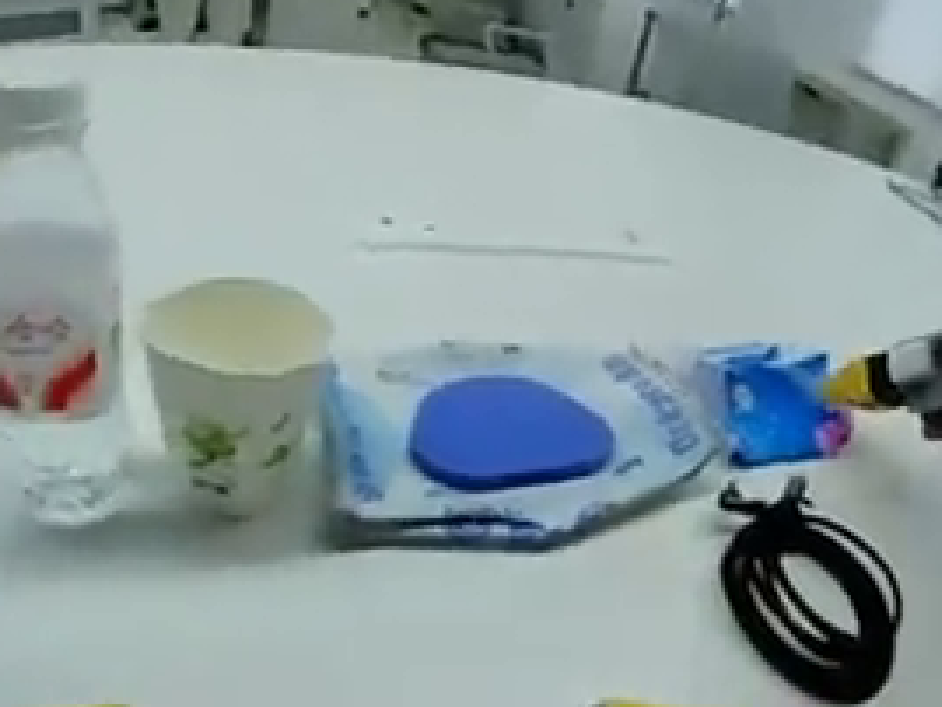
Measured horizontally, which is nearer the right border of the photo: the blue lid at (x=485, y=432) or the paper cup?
the blue lid
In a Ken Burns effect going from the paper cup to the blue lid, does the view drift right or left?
right
